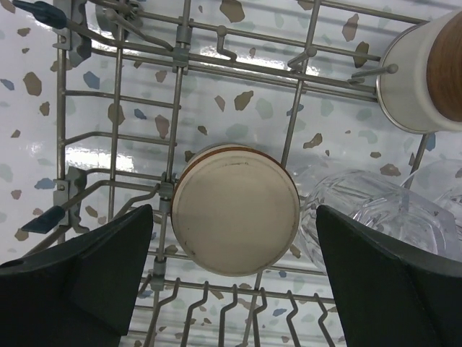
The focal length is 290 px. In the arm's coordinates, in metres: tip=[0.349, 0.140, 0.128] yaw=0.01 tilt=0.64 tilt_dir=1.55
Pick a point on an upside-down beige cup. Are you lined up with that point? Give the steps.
Upside-down beige cup: pixel (237, 210)
Where the gripper would land if lowered straight down: (234, 212)
Gap right in the image: about 0.002 m
Gap up in the image: about 0.004 m
Image right, in the arm's axes = (cos(yaw), sin(yaw)) = (cos(0.01), sin(0.01)) = (1.000, 0.010)
Image up, in the arm's axes = (-sin(yaw), cos(yaw)) = (-0.010, 1.000)
Move = gap right * image right + gap up * image up = 0.002 * (1.000, 0.010) + 0.004 * (-0.010, 1.000) = (0.002, 0.004) m
Target = tip + move = (0.349, 0.140) + (0.002, 0.004) = (0.351, 0.144) m
Distance to move = sqrt(0.002^2 + 0.004^2) = 0.004 m
Lined up (within 0.02 m)? 0.004 < 0.02, so yes
